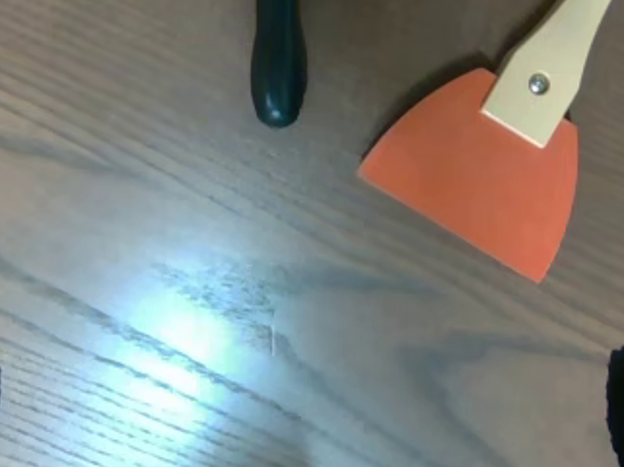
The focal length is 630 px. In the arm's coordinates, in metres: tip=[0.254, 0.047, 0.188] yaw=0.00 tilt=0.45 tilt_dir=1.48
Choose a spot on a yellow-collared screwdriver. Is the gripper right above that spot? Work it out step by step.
Yellow-collared screwdriver: pixel (277, 65)
Spot straight below the gripper: (285, 214)
Error right in the picture ≈ -0.004 m
Error up in the picture ≈ 0.067 m
Picture right, in the arm's axes = (cos(yaw), sin(yaw)) = (cos(0.00), sin(0.00)) = (1.000, 0.000)
Picture up, in the arm's axes = (-sin(yaw), cos(yaw)) = (0.000, 1.000)
Move = error right × picture right + error up × picture up = -0.004 × (1.000, 0.000) + 0.067 × (0.000, 1.000) = (-0.004, 0.067) m
Target = tip + move = (0.254, 0.047) + (-0.004, 0.067) = (0.250, 0.114) m
Length of the move = √((-0.004)² + 0.067²) = 0.067 m
Lined up (within 0.02 m)? 0.067 ≥ 0.02, so no
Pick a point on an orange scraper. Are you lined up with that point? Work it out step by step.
Orange scraper: pixel (477, 156)
Spot straight below the gripper: (285, 214)
Error right in the picture ≈ 0.085 m
Error up in the picture ≈ 0.028 m
Picture right, in the arm's axes = (cos(yaw), sin(yaw)) = (cos(0.00), sin(0.00)) = (1.000, 0.000)
Picture up, in the arm's axes = (-sin(yaw), cos(yaw)) = (0.000, 1.000)
Move = error right × picture right + error up × picture up = 0.085 × (1.000, 0.000) + 0.028 × (0.000, 1.000) = (0.085, 0.028) m
Target = tip + move = (0.254, 0.047) + (0.085, 0.028) = (0.339, 0.075) m
Length of the move = √(0.085² + 0.028²) = 0.089 m
Lined up (within 0.02 m)? 0.089 ≥ 0.02, so no
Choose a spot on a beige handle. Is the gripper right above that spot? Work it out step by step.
Beige handle: pixel (531, 96)
Spot straight below the gripper: (285, 214)
Error right in the picture ≈ 0.109 m
Error up in the picture ≈ 0.055 m
Picture right, in the arm's axes = (cos(yaw), sin(yaw)) = (cos(0.00), sin(0.00)) = (1.000, 0.000)
Picture up, in the arm's axes = (-sin(yaw), cos(yaw)) = (0.000, 1.000)
Move = error right × picture right + error up × picture up = 0.109 × (1.000, 0.000) + 0.055 × (0.000, 1.000) = (0.109, 0.055) m
Target = tip + move = (0.254, 0.047) + (0.109, 0.055) = (0.363, 0.102) m
Length of the move = √(0.109² + 0.055²) = 0.122 m
Lined up (within 0.02 m)? 0.122 ≥ 0.02, so no
